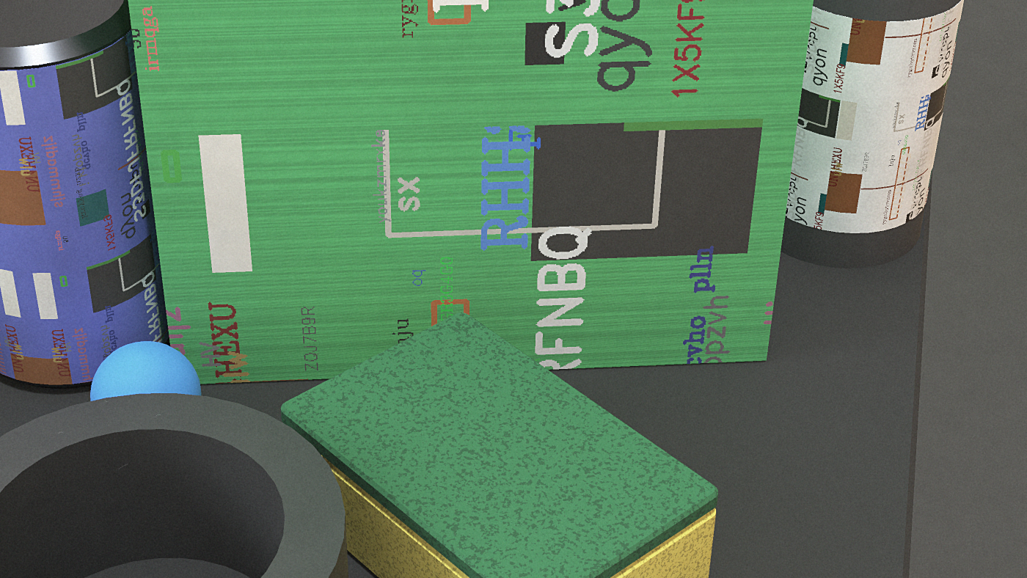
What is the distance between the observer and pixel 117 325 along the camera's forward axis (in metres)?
0.55

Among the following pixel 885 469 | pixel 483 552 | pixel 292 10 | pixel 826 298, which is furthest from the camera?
pixel 826 298

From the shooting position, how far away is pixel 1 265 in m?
0.53

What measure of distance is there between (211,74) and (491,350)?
0.373ft

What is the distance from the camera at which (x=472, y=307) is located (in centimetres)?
55.4

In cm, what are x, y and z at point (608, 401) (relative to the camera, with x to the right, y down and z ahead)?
(3.0, 3.6, 56.1)

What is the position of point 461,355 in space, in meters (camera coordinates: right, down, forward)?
(-0.015, 0.020, 0.520)

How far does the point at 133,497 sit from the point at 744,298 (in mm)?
201

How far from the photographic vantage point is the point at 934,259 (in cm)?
216.3

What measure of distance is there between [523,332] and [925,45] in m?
0.16

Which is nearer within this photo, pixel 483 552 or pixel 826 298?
pixel 483 552

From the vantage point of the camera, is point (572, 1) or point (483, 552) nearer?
point (483, 552)

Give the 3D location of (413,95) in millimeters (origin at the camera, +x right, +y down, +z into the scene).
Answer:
(-29, -56, 508)

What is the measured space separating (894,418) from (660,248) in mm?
92

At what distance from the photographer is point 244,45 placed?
0.49 meters

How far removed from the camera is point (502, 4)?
49.3 cm

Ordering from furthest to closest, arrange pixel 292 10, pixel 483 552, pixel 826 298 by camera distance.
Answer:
pixel 826 298
pixel 292 10
pixel 483 552

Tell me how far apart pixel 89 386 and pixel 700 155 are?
8.12 inches

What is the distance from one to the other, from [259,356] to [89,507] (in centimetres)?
9.2

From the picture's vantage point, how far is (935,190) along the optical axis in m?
2.29

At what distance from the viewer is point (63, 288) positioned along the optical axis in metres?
0.53

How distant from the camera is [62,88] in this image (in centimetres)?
49.6
